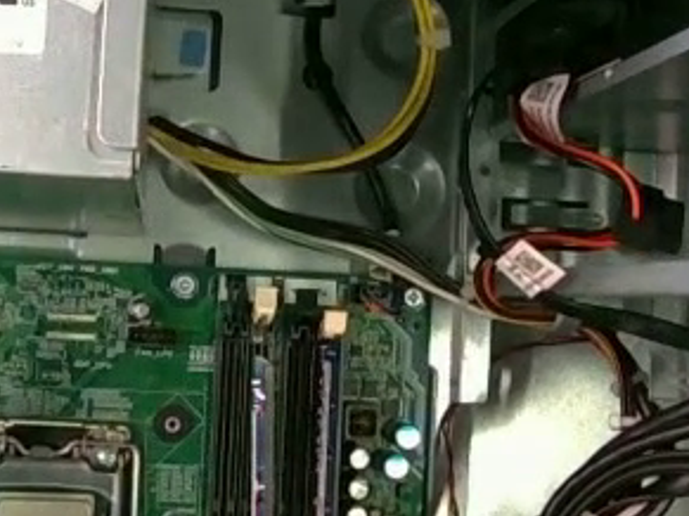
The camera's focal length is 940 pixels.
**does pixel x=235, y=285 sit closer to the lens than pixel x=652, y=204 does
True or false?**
False

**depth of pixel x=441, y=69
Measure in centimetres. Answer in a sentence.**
The picture puts pixel x=441, y=69 at a depth of 31.9 cm.

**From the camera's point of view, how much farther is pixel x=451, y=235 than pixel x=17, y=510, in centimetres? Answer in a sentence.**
From the viewpoint, pixel x=451, y=235 is farther than pixel x=17, y=510 by approximately 4.7 cm.

